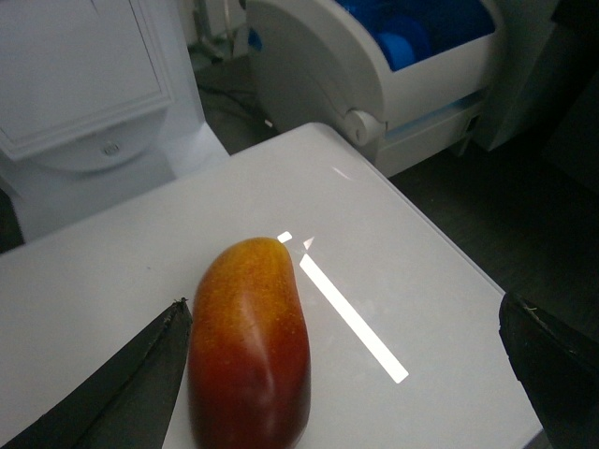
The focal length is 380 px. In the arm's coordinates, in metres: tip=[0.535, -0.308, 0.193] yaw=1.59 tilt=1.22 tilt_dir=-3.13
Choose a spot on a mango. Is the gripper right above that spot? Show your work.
Mango: at (251, 350)
Where the gripper would land: (324, 428)
Gap right in the image: about -0.034 m
Gap up in the image: about 0.020 m
Image right, in the arm's axes = (cos(yaw), sin(yaw)) = (cos(1.59), sin(1.59)) = (-0.019, 1.000)
Image up, in the arm's axes = (-sin(yaw), cos(yaw)) = (-1.000, -0.019)
Move = gap right * image right + gap up * image up = -0.034 * (-0.019, 1.000) + 0.020 * (-1.000, -0.019) = (-0.019, -0.034) m
Goal = tip + move = (0.535, -0.308) + (-0.019, -0.034) = (0.516, -0.342) m
Distance to move = sqrt((-0.019)^2 + (-0.034)^2) = 0.039 m
Lined up (within 0.02 m)? 0.039 >= 0.02, so no
